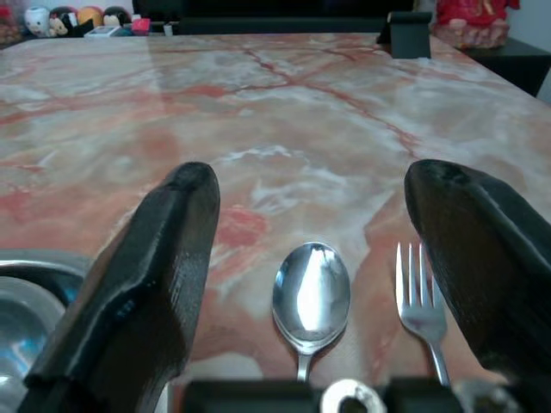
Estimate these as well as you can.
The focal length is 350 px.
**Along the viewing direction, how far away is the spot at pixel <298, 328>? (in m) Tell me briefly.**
I'd say 0.152 metres.

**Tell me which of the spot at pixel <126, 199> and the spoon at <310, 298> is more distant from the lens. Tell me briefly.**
Farther: the spot at pixel <126, 199>

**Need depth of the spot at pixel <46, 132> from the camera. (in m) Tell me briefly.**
I'd estimate 0.342 metres.

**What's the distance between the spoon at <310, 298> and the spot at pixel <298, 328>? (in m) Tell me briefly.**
Just about 0.017 metres.

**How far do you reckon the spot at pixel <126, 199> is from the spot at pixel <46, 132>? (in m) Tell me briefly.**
Somewhere around 0.168 metres.

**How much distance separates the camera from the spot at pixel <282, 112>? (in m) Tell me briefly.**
Maybe 0.386 metres.

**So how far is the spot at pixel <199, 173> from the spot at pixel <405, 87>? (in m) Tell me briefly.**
~0.450 metres

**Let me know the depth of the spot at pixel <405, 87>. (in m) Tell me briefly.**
Close to 0.463 metres.

